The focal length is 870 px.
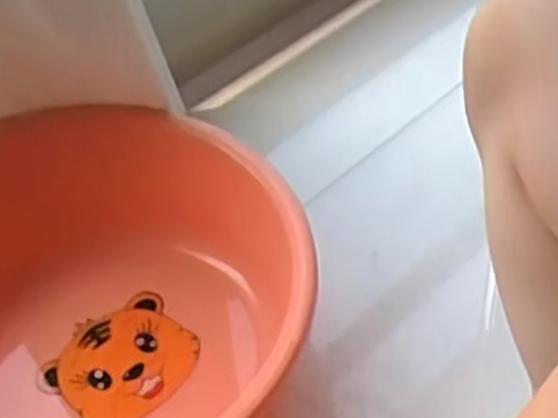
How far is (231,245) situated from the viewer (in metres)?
0.770

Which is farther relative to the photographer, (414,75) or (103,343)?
(414,75)

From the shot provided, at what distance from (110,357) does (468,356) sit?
1.109m

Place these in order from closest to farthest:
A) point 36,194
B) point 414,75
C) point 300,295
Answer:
point 300,295, point 36,194, point 414,75

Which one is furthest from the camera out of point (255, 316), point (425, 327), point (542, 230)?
point (425, 327)

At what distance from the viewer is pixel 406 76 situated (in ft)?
4.198

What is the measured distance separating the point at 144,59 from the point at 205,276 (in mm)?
199

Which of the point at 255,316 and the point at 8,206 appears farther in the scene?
the point at 8,206

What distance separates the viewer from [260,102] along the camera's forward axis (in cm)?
133.4

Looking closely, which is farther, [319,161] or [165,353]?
[319,161]

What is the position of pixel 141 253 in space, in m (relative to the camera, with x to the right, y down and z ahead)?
(-0.125, 0.042, 0.834)

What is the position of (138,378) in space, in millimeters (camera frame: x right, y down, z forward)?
(-116, 143, 750)

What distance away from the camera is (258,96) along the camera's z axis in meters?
1.327

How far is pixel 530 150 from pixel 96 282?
56.3cm

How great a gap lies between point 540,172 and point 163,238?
0.479 m

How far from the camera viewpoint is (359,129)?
137.2 centimetres

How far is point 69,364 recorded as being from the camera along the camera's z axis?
2.506 feet

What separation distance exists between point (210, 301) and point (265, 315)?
87 millimetres

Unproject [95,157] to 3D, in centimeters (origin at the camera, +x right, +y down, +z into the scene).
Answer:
(-15.5, -4.3, 78.9)

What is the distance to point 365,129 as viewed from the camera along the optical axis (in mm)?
1374

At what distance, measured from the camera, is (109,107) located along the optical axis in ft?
2.477

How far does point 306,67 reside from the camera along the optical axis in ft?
4.147

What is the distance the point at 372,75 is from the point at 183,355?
2.134 feet
